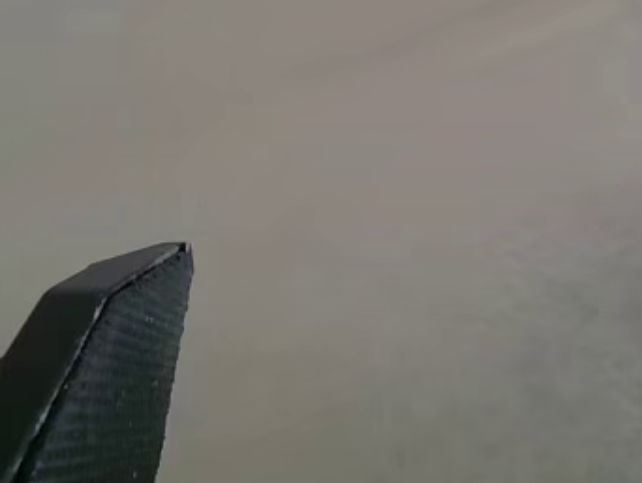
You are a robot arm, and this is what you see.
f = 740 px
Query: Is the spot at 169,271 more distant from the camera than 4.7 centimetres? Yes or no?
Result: Yes.
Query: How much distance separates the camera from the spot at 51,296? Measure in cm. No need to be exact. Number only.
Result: 8
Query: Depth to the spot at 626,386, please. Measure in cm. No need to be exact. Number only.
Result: 22
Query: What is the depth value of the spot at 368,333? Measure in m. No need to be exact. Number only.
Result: 0.24
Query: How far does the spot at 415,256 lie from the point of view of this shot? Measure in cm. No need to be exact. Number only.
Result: 28
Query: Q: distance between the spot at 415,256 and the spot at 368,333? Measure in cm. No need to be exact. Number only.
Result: 5
